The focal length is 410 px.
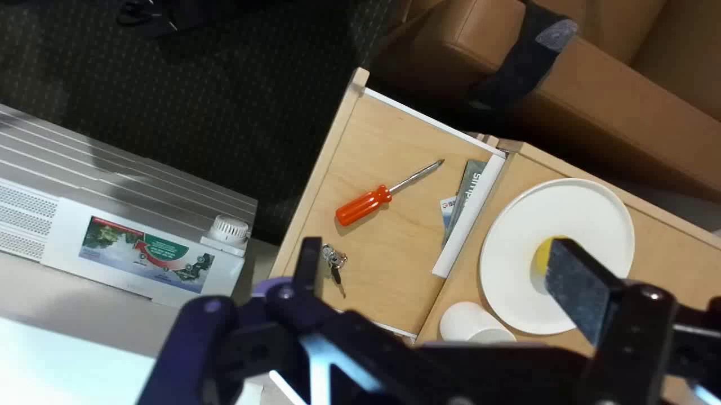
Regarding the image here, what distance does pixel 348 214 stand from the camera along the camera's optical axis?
2.012ft

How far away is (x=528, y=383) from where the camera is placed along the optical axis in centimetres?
8.4

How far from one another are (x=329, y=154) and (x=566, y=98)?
36.8 centimetres

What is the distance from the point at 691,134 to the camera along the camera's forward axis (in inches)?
26.52

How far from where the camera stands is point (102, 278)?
0.690m

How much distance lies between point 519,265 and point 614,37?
0.655 m

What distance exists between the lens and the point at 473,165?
663mm

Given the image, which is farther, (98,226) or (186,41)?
(186,41)

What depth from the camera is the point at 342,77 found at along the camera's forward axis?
4.161ft

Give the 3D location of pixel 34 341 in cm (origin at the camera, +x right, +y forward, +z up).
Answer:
(-41.7, 52.6, -17.5)

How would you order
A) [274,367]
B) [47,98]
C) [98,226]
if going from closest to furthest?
1. [274,367]
2. [98,226]
3. [47,98]

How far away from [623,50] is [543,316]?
692 mm

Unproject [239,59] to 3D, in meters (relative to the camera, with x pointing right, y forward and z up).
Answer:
(-0.355, 1.202, 0.422)

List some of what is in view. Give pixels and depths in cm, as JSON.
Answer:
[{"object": "orange-handled screwdriver", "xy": [383, 194], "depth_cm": 62.3}, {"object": "keys", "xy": [336, 260], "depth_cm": 65.4}, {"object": "open wooden drawer", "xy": [394, 247], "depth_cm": 67.3}]

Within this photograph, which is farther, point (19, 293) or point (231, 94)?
point (231, 94)

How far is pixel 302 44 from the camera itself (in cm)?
122.4

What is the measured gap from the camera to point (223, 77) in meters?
1.206

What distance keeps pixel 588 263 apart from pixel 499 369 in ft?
0.215
